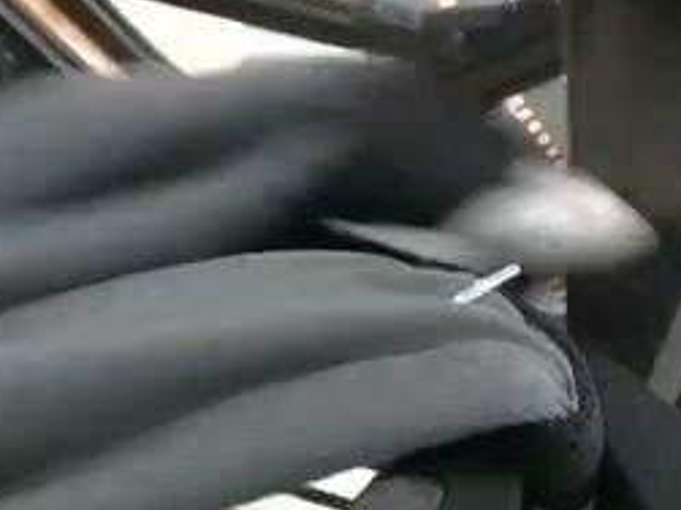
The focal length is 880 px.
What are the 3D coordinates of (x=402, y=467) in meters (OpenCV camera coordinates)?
(0.005, 0.017, 0.071)

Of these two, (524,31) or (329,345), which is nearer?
(329,345)

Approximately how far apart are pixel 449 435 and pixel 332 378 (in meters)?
0.023

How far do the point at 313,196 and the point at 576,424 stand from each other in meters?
0.052

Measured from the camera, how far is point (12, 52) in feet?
1.683

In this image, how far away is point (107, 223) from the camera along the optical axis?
11.7 centimetres

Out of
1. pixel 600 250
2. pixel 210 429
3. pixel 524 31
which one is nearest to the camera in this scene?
pixel 210 429

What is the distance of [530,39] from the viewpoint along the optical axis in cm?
44.8

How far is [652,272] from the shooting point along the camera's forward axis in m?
0.124

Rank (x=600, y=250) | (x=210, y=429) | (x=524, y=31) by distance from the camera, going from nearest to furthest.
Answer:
(x=210, y=429) → (x=600, y=250) → (x=524, y=31)

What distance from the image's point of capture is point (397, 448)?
89 millimetres

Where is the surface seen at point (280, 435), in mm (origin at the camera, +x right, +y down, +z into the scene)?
(-6, 19, 93)

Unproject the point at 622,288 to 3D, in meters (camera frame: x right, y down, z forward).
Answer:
(0.042, 0.005, 0.126)

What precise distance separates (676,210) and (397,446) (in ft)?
0.192

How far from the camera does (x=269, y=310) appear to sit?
0.099m

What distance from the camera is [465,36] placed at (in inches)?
18.32

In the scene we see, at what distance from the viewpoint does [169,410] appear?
96 millimetres

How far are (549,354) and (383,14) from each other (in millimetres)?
412

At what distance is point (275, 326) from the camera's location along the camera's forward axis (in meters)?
0.098

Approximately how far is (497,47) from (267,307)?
388mm

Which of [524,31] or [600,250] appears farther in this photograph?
[524,31]
